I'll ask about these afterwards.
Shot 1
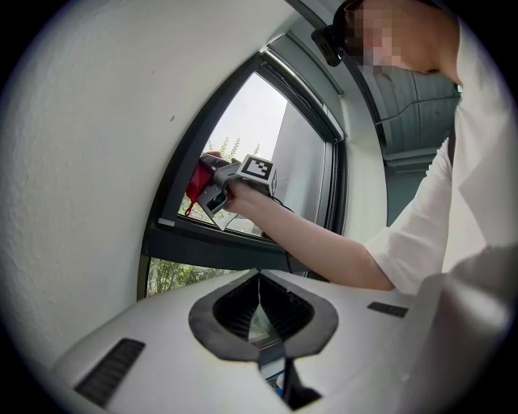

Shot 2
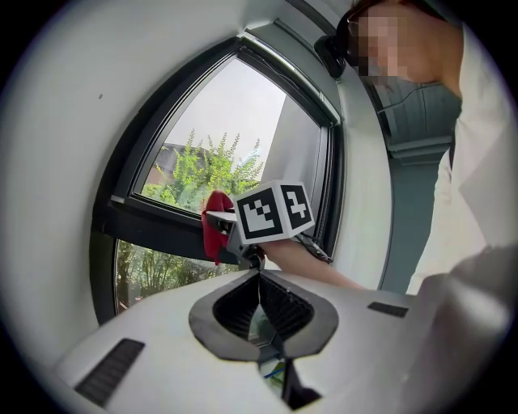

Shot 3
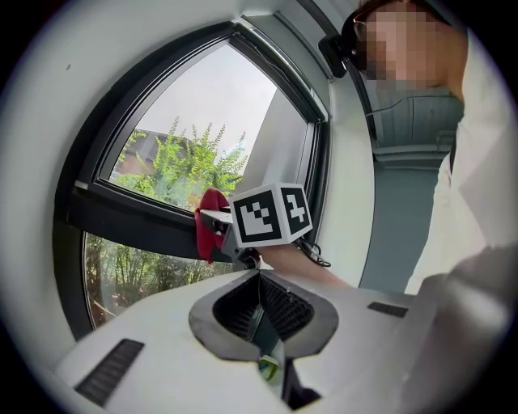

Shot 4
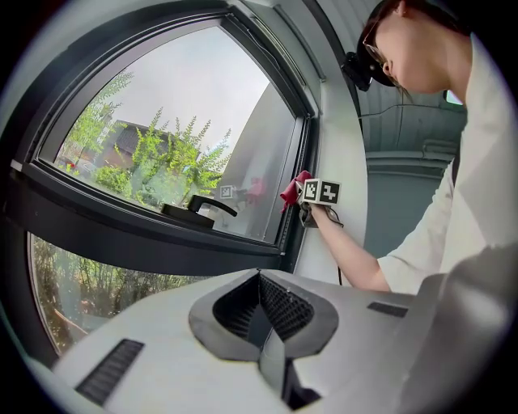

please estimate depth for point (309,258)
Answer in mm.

427 millimeters

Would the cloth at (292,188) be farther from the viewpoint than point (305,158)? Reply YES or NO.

NO

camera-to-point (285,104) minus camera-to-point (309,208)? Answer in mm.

216 millimeters

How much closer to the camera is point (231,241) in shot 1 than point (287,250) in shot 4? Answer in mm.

164 millimeters

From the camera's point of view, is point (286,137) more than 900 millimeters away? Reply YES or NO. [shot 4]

NO

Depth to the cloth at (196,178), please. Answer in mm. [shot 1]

258 millimeters

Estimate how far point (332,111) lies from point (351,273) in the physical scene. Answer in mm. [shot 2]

873 millimeters

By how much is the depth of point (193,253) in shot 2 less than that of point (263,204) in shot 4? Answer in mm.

276 millimeters

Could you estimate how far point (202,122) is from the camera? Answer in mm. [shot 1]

234 millimeters

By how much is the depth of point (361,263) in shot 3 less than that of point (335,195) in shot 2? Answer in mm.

181 millimeters

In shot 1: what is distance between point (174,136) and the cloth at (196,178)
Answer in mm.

115 millimeters

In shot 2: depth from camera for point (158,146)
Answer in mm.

245 millimeters

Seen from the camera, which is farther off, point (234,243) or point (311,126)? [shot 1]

point (311,126)

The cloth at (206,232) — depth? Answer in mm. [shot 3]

234 millimeters

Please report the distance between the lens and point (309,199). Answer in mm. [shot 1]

708 millimeters

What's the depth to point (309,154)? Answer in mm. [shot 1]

739 millimeters

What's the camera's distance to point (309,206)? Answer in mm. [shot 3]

538 millimeters

